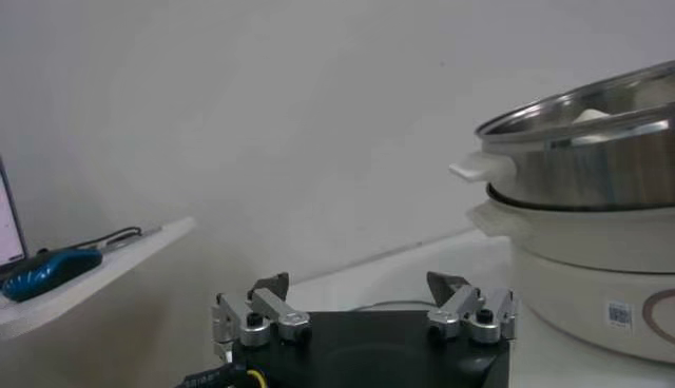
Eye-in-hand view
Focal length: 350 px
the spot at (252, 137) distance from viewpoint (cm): 66.4
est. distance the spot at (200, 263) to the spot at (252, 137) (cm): 28.8
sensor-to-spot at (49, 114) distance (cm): 65.7
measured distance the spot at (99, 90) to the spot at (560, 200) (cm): 76.1
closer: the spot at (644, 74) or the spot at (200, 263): spot at (644, 74)
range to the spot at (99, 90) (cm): 64.6
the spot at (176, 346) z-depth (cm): 77.1
